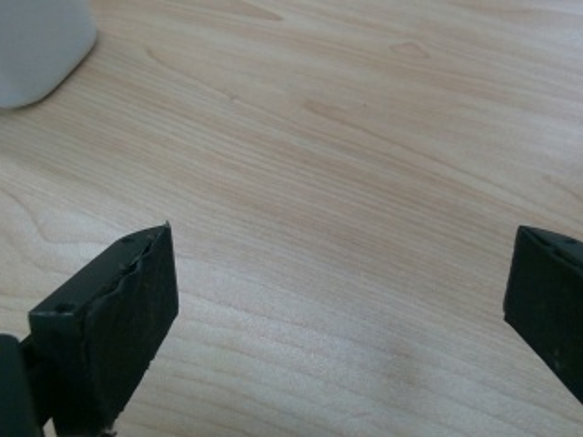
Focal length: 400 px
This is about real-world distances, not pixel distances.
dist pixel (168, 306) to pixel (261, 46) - 16.8 centimeters
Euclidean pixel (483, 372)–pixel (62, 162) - 19.3 centimeters
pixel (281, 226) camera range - 16.5 centimeters
